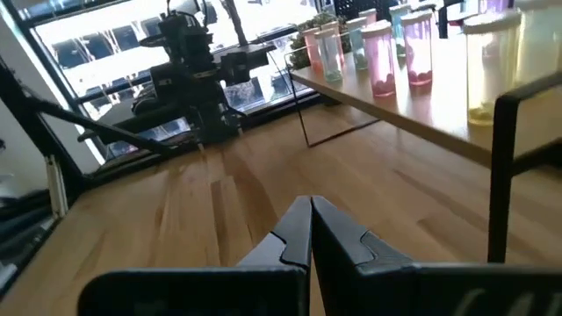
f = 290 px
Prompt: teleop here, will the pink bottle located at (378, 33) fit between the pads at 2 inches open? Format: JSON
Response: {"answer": true}

